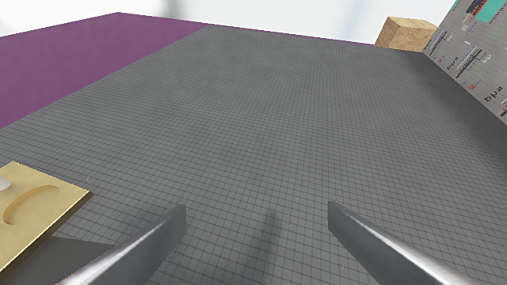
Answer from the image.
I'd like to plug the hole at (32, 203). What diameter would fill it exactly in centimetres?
4.4 cm.
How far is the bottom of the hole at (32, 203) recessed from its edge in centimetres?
0.6 cm.
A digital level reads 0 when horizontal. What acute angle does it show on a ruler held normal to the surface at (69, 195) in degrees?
90°.
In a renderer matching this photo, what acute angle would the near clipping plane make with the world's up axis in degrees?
45°.
